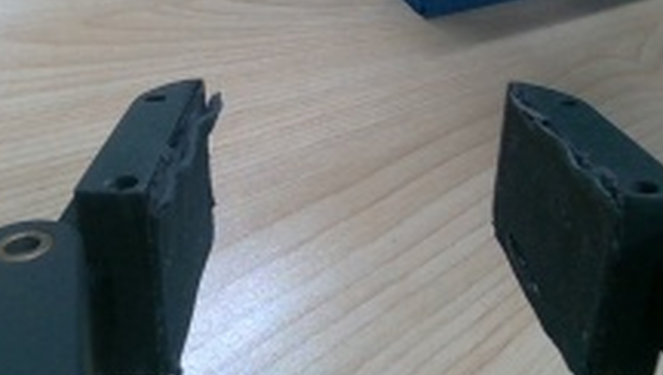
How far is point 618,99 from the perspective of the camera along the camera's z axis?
1.135ft

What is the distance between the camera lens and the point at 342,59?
282 mm

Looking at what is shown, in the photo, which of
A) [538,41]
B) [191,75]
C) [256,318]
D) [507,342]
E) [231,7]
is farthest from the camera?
[538,41]

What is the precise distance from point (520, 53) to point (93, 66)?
0.698ft

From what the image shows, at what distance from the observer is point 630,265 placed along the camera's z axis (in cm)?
8.0

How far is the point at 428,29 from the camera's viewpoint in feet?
1.06

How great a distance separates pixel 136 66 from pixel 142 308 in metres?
0.17

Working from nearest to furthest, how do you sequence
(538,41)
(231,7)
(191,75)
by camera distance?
(191,75)
(231,7)
(538,41)

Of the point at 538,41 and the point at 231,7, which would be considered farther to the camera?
the point at 538,41

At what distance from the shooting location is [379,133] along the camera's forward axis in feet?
0.85

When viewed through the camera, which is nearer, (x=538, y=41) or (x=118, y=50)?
(x=118, y=50)

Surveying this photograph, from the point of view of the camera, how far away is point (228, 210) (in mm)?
212

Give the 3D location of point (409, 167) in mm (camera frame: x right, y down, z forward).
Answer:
(30, -8, 255)

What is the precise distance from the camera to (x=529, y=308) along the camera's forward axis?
0.760ft

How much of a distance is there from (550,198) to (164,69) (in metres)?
0.18

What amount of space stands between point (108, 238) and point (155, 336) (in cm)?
1.4

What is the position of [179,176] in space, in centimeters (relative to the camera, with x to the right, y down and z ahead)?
(-2.0, -0.1, 8.6)

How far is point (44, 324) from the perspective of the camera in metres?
0.06

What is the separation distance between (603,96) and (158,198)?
31.2 centimetres

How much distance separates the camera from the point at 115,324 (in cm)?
8.1

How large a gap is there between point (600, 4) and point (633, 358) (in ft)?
1.23

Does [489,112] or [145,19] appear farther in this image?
[489,112]

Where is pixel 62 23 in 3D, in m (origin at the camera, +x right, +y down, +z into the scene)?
(-0.098, -0.060, 0.235)
